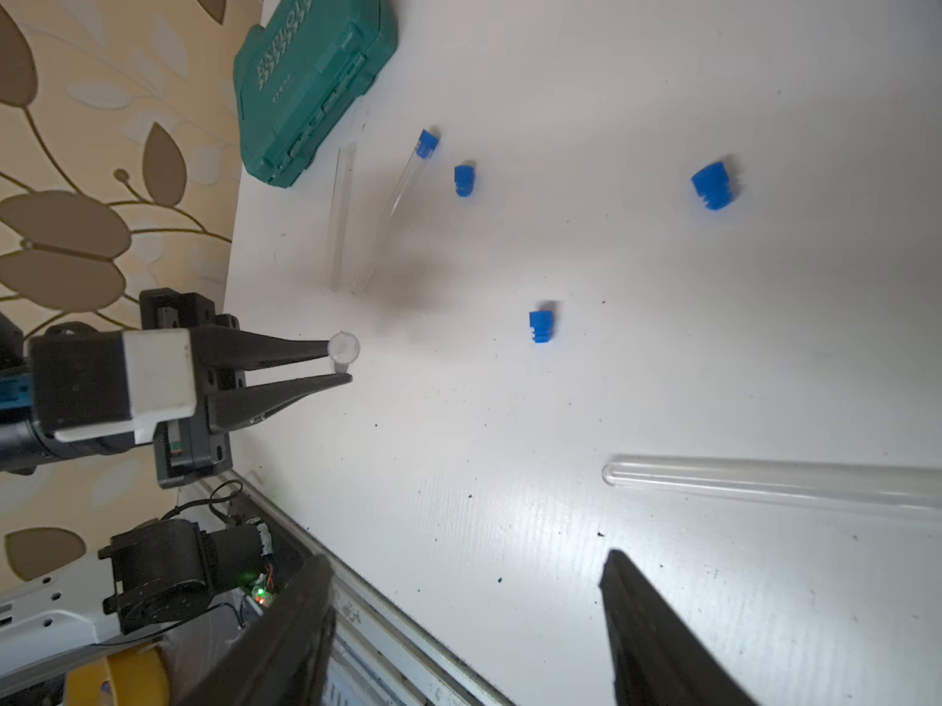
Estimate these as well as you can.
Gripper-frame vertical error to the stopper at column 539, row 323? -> 0.021 metres down
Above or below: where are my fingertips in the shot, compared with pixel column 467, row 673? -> Above
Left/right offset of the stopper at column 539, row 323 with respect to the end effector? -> 0.055 metres right
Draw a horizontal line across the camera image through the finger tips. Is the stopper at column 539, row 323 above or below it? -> Above
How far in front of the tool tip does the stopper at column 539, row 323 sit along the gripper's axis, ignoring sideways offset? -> Roughly 0.195 metres
